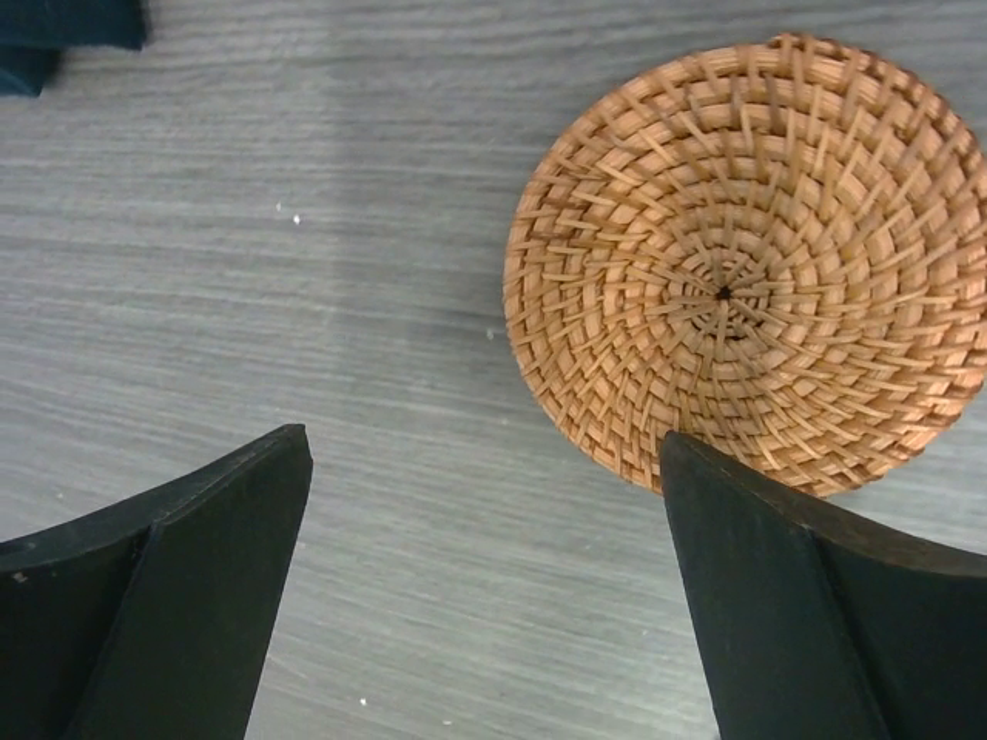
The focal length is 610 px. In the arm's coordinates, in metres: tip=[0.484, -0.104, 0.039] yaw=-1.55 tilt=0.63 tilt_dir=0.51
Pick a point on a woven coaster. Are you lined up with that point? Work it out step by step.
Woven coaster: at (745, 269)
Spot straight below the gripper: (511, 408)
Gap right in the picture: about 0.055 m
Gap up in the picture: about 0.044 m
Picture right, in the arm's axes = (cos(yaw), sin(yaw)) = (cos(-1.55), sin(-1.55)) = (0.021, -1.000)
Picture up, in the arm's axes = (-sin(yaw), cos(yaw)) = (1.000, 0.021)
Move = gap right * picture right + gap up * picture up = 0.055 * (0.021, -1.000) + 0.044 * (1.000, 0.021) = (0.045, -0.054) m
New position = tip + move = (0.484, -0.104) + (0.045, -0.054) = (0.529, -0.158) m
Length of the move = sqrt(0.045^2 + (-0.054)^2) = 0.070 m
Lined up (within 0.02 m)? 0.070 >= 0.02, so no
